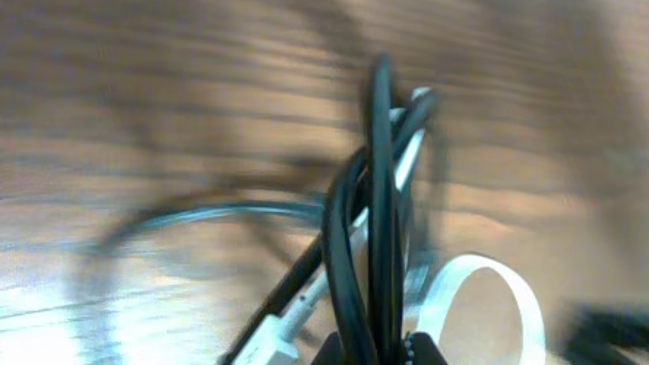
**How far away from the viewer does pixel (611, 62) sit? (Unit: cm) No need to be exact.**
32 centimetres

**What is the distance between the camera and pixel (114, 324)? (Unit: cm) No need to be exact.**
17 centimetres

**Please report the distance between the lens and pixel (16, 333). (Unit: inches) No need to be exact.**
6 inches

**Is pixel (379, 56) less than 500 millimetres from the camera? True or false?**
true

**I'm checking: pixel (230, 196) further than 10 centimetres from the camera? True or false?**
true

